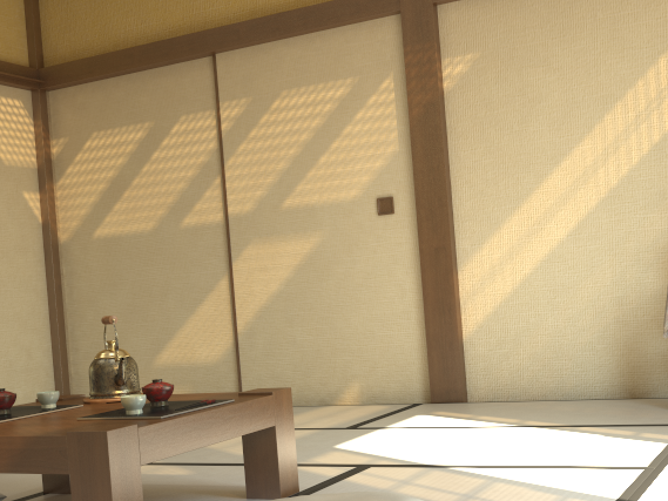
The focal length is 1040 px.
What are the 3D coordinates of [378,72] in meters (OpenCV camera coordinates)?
(0.25, -1.03, 6.12)

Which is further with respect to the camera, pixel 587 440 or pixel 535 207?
pixel 535 207

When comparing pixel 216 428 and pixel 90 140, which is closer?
pixel 216 428

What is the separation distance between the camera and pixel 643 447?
3.86 meters

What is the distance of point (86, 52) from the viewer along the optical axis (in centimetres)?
701

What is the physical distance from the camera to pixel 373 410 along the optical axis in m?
5.73

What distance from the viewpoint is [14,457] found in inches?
105

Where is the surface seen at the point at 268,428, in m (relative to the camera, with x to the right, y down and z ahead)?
(-0.21, 0.58, 3.34)

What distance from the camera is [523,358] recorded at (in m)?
5.74

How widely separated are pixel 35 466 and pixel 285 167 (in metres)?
3.91

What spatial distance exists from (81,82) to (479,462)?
4.38 meters

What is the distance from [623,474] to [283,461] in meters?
1.09

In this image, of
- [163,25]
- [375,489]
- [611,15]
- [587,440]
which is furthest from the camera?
[163,25]

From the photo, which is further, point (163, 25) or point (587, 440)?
point (163, 25)

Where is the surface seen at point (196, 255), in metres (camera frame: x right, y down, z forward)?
(-0.88, 0.03, 6.67)

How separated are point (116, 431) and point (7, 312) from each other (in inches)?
173

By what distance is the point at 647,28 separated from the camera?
5.49 m

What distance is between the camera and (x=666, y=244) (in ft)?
17.8

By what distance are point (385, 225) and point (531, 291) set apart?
3.04 ft

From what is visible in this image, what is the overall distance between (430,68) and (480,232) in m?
0.96

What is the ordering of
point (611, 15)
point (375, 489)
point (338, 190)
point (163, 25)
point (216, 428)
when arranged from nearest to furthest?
point (216, 428) → point (375, 489) → point (611, 15) → point (338, 190) → point (163, 25)

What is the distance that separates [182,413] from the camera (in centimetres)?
293

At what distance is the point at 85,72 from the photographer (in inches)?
273
